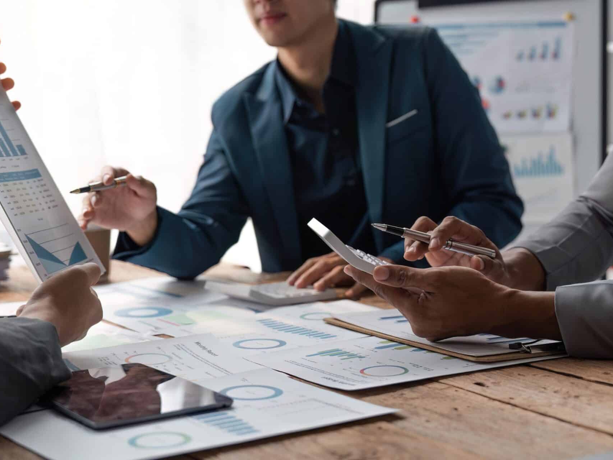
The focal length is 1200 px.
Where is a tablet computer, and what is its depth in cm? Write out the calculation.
Position in the image: (130, 396)
Edges: (46, 398), (230, 398)
Apparent size = 230 - 46 = 184 px
Actual size ≈ 17.0 cm
Depth = focal length · actual size / apparent size = 1200 · 17.0 / 184 = 110.9 cm
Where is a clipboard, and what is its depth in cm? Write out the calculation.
Position in the image: (510, 353)
Edges: (325, 320), (564, 353)
Apparent size = √((564 - 325)² + (353 - 320)²) = 241 px
Actual size ≈ 25.5 cm
Depth = focal length · actual size / apparent size = 1200 · 25.5 / 241 = 127.0 cm
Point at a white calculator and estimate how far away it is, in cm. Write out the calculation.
Position in the image: (270, 293)
Edges: (204, 288), (336, 297)
Apparent size = √((336 - 204)² + (297 - 288)²) = 132 px
Actual size ≈ 17.7 cm
Depth = focal length · actual size / apparent size = 1200 · 17.7 / 132 = 160.9 cm
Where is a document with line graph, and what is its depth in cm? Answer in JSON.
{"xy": [3, 161], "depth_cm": 144.3}
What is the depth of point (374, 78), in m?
1.96
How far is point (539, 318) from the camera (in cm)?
127.6
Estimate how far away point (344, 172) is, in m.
1.96
